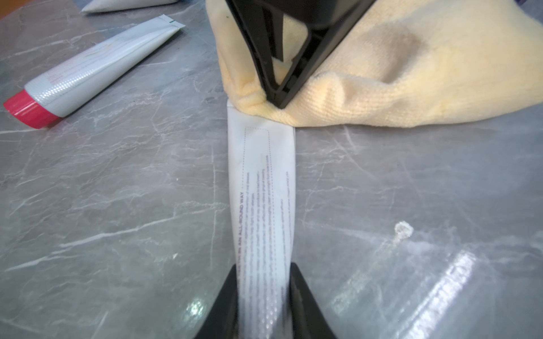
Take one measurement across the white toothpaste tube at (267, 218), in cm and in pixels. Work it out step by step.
Real size ≈ 3.5 cm
Endpoints: (231, 220), (294, 218)
Size in pixels = √((294 − 231)² + (220 − 218)²) = 63 px
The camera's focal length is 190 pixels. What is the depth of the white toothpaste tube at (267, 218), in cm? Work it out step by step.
Depth = focal length × real size ÷ size in pixels = 190 × 3.5 ÷ 63 = 10.6 cm
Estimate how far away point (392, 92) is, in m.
0.102
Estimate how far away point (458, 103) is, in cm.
10.7
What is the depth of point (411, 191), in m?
0.105
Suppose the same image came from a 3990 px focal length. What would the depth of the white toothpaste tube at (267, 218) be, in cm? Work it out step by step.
Depth = focal length × real size ÷ size in pixels = 3990 × 3.5 ÷ 63 = 221.7 cm
